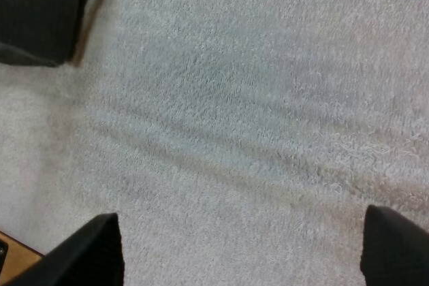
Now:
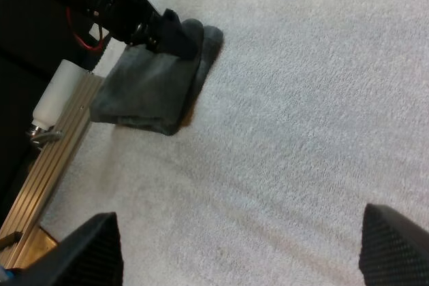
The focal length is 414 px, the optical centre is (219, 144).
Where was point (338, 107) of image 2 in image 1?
[227, 14]
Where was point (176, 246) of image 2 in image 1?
[79, 184]
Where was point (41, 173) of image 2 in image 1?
out of view
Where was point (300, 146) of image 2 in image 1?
[194, 60]
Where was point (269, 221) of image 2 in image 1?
[170, 142]
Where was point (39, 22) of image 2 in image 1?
out of view
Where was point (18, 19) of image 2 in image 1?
out of view
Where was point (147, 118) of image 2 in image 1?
[24, 50]
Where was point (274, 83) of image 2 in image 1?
out of view
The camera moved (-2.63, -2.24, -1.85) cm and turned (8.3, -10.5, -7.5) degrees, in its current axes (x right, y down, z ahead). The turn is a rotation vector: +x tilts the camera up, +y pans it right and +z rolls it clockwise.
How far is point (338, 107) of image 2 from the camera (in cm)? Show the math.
In image 1: (227, 14)
Lens distortion: small
With the camera's turn undone = (227, 14) rotated by (-8.3, 10.5, 7.5) degrees = (315, 82)
Shift in y = 82 − 107 = -25 px
Pixels from centre = 82 − 144 = -62 px
Depth = (focal length × move down − pixels from centre × move ahead) ÷ shift = (414 × (-2.24) − (-62) × (-1.85)) ÷ (-25) = (-927.36 − 114.7) ÷ (-25) = -1042.06 ÷ (-25) = 41.7 cm
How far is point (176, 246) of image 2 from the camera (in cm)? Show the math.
In image 1: (79, 184)
Lens distortion: small
With the camera's turn undone = (79, 184) rotated by (-8.3, 10.5, 7.5) degrees = (150, 229)
Shift in x = 150 − 176 = -26 px
Pixels from centre = 150 − 219 = -69 px
Depth = (focal length × move right − pixels from centre × move ahead) ÷ shift = (414 × (-2.63) − (-69) × (-1.85)) ÷ (-26) = (-1088.82 − 127.65) ÷ (-26) = -1216.47 ÷ (-26) = 46.8 cm
